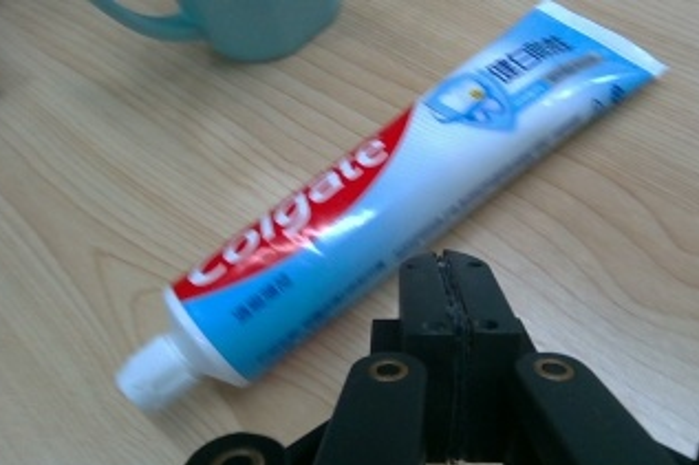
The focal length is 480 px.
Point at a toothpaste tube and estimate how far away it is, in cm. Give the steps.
Pixel: (558, 69)
Endpoints: (126, 396), (610, 31)
Size in the image = √((610 − 126)² + (396 − 31)²) = 606 px
Real size ≈ 21.6 cm
Distance = focal length × real size ÷ size in the image = 480 × 21.6 ÷ 606 = 17.1 cm
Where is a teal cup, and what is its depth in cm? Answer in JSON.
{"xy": [254, 29], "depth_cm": 20.7}
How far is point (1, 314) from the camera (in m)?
0.181
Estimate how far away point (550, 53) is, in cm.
17.8
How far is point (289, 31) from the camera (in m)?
0.214
